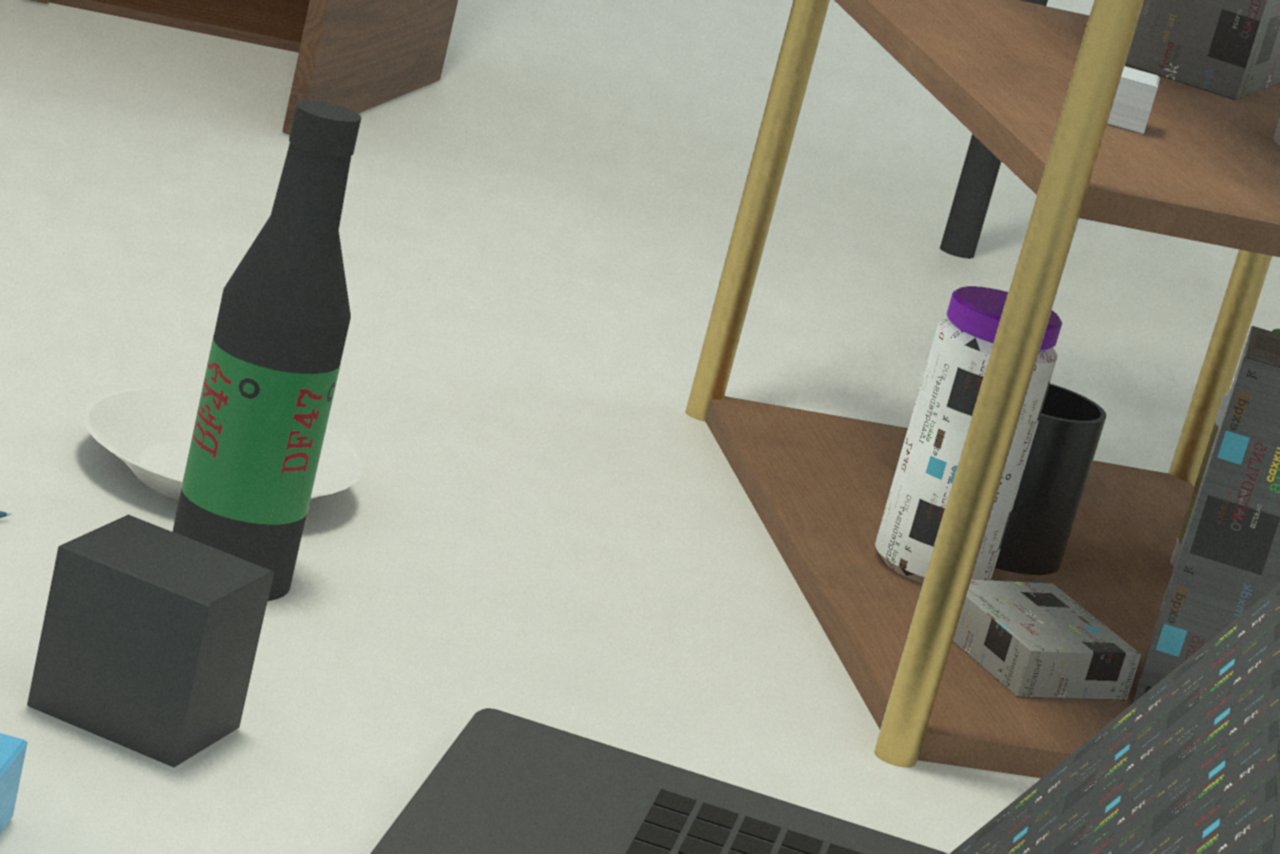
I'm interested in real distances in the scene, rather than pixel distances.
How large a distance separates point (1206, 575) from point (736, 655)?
0.23 meters

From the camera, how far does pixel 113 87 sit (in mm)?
2285

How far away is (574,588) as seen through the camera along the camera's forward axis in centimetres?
157.1

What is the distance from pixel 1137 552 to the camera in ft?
5.89

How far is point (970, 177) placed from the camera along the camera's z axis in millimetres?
2406

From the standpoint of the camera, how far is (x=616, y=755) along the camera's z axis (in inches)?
53.67

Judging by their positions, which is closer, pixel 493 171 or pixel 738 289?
pixel 738 289

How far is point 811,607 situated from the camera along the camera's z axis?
162.5 cm

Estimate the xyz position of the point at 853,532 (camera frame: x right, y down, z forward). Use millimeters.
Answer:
(117, 58, 1708)

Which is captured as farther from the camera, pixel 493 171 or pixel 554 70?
pixel 554 70

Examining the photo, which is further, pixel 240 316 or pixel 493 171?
pixel 493 171

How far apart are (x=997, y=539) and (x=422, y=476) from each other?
0.31 metres

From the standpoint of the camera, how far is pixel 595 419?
1832 millimetres

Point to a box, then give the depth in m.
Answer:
(1043, 643), 1.539 m

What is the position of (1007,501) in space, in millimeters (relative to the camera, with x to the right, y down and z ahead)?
(194, 39, 1649)

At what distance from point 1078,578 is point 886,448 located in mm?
183

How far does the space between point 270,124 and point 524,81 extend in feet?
1.28

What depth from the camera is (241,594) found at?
1.28m
